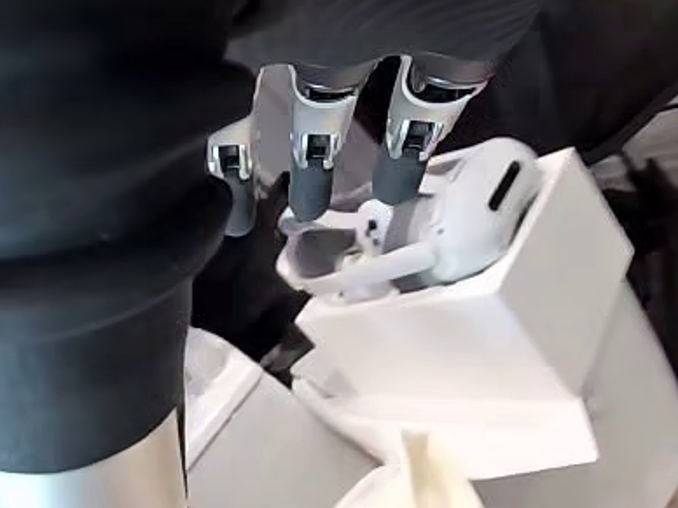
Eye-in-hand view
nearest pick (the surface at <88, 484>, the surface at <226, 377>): the surface at <88, 484>
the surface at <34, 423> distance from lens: 63 mm
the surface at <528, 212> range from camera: 564 mm
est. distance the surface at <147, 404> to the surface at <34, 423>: 15 mm
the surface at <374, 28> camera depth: 81 mm
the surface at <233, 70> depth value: 63 mm
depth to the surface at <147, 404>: 72 mm
